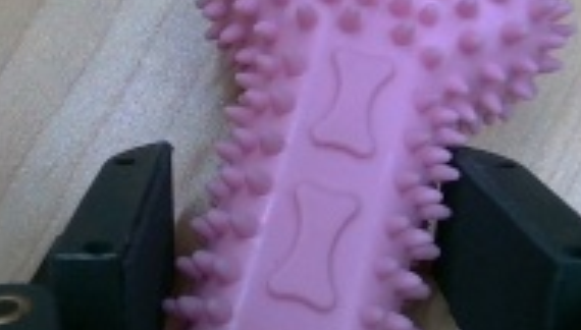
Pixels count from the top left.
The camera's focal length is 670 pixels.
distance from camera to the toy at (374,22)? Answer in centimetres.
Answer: around 8.5 cm
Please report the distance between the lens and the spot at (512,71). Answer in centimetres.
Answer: around 8.9 cm
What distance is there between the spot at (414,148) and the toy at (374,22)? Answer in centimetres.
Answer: around 1.7 cm
